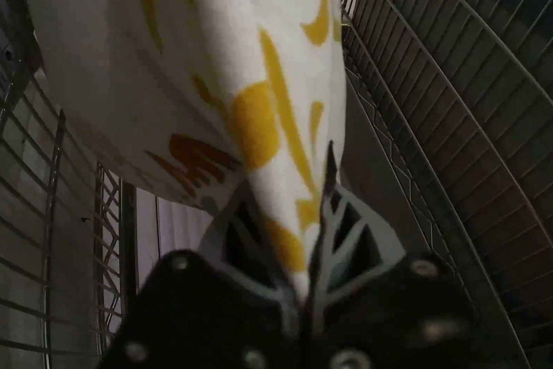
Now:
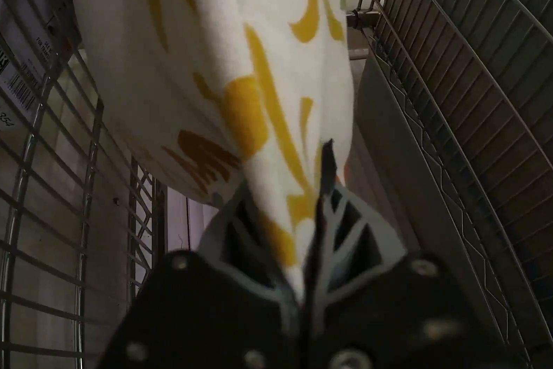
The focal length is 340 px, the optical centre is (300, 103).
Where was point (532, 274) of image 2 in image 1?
[501, 286]
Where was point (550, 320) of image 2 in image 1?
[520, 331]
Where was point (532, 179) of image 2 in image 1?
[498, 194]
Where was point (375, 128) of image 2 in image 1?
[347, 140]
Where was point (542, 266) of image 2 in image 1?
[510, 278]
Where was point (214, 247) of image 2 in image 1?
on the gripper
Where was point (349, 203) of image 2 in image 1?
on the gripper
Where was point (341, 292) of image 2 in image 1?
on the gripper
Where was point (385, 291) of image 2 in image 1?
on the gripper
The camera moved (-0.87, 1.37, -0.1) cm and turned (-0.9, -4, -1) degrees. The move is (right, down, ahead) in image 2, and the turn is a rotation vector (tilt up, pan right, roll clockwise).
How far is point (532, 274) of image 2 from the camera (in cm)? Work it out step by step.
Match in image 1: (501, 286)
Lens distortion: too large to triangulate
Estimated depth ≈ 29.4 cm
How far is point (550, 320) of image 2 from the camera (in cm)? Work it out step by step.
Match in image 1: (520, 331)
Lens distortion: too large to triangulate
Estimated depth ≈ 27.0 cm
